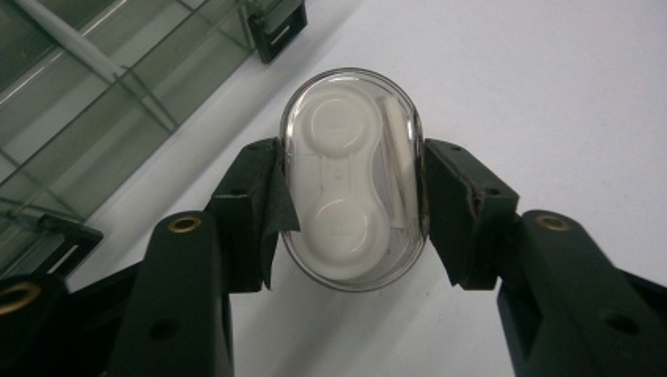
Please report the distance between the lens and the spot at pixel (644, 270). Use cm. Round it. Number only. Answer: 14
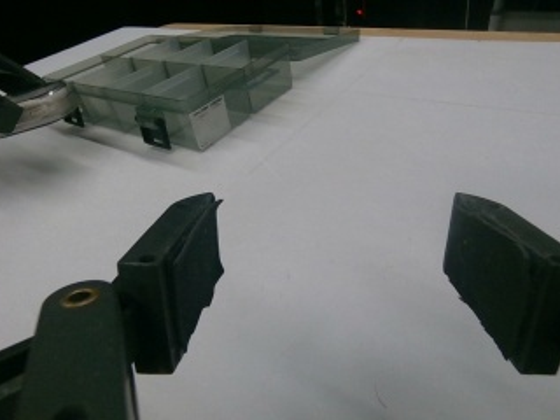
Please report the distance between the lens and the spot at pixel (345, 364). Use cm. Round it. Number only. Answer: 14
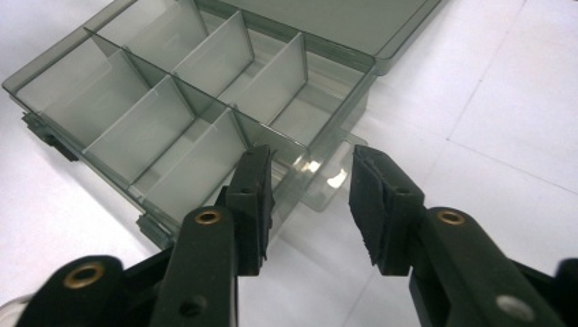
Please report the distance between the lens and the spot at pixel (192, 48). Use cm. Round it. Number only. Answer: 23
